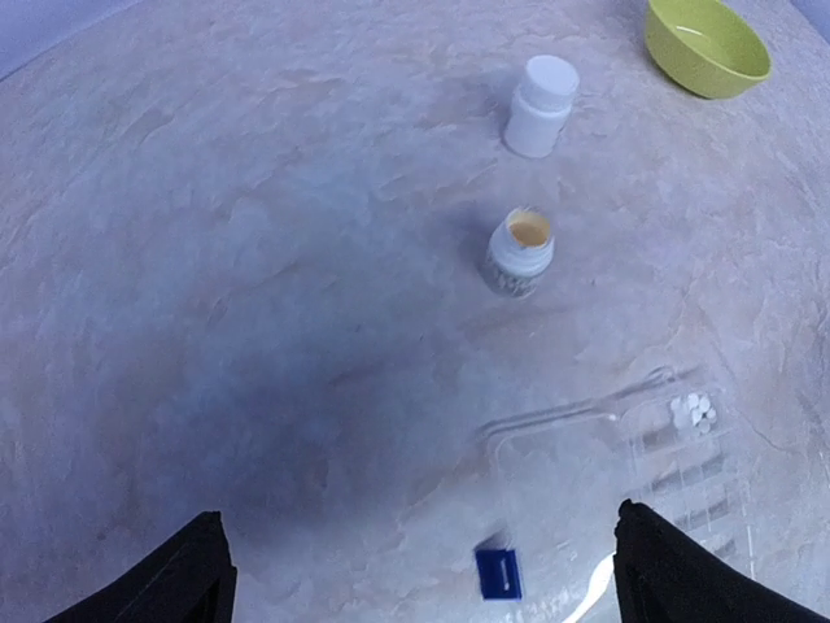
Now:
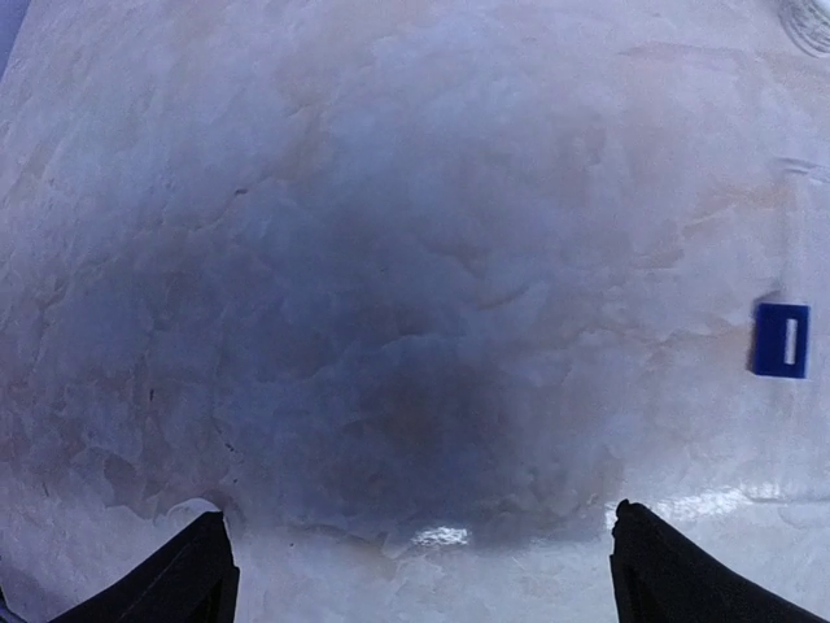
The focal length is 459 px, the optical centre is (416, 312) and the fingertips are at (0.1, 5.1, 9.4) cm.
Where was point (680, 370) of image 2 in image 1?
[424, 610]
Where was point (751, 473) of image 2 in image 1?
out of view
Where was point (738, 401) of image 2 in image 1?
[478, 618]
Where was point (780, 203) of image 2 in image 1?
[485, 466]
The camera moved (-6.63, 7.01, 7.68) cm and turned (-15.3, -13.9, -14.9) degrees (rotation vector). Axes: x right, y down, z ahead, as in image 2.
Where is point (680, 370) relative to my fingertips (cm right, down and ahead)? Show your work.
In image 1: (424, 610)
Lens distortion: too large to triangulate
Depth: about 13.5 cm
Right of the camera: about 8.8 cm
Down from the camera: about 1.9 cm
From the fingertips = (right, down, depth) - fingertips = (8.8, 1.9, 13.5) - (0.1, 5.1, 9.4) = (8.7, -3.2, 4.1) cm
Would closing now pinch that exact spot? no
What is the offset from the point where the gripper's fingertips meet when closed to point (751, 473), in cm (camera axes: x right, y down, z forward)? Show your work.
In image 1: out of view, so can't triangulate
Depth: about 12.7 cm
Right of the camera: about 12.0 cm
Down from the camera: about 5.8 cm
From the fingertips = (right, down, depth) - fingertips = (12.0, 5.8, 12.7) - (0.1, 5.1, 9.4) = (11.9, 0.7, 3.3) cm
Would closing now pinch that exact spot? no
